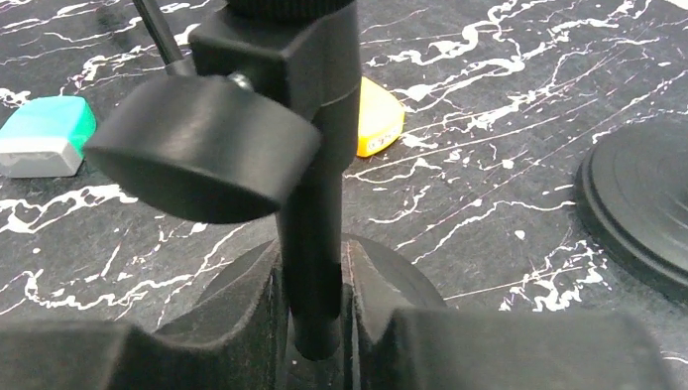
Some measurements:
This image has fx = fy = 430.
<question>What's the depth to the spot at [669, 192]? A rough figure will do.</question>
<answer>It's 0.21 meters away.</answer>
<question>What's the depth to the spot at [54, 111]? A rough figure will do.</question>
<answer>It's 0.25 meters away.</answer>
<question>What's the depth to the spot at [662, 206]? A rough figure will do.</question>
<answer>It's 0.20 meters away.</answer>
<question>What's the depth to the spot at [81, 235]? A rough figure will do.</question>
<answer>It's 0.22 meters away.</answer>
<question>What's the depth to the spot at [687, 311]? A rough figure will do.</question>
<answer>It's 0.19 meters away.</answer>
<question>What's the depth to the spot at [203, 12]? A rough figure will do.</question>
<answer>It's 0.36 meters away.</answer>
